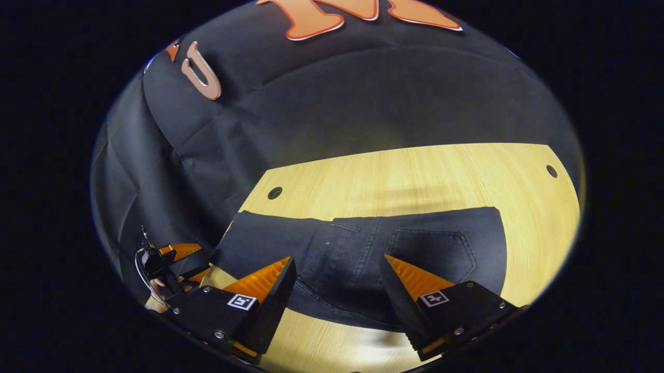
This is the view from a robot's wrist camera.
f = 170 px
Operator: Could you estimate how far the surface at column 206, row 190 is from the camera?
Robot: 64.3 cm.
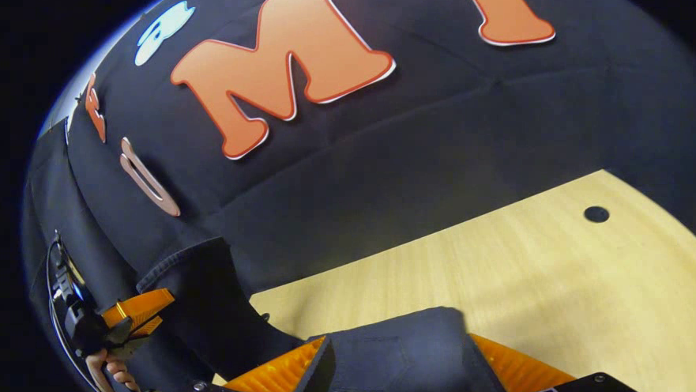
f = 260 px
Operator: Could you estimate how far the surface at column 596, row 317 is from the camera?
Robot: 16.5 cm.
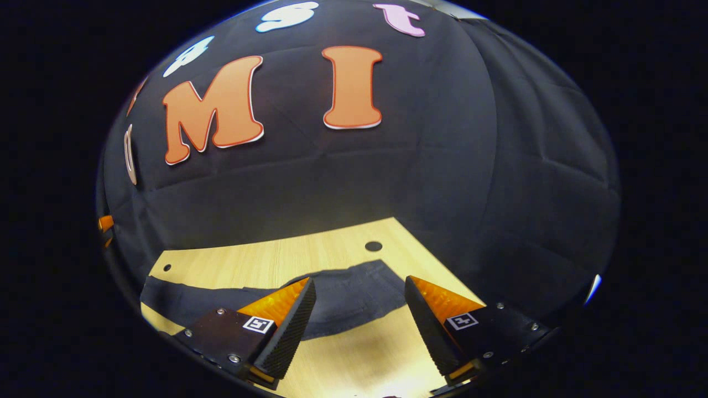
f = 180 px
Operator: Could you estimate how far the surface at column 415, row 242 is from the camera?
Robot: 48.7 cm.
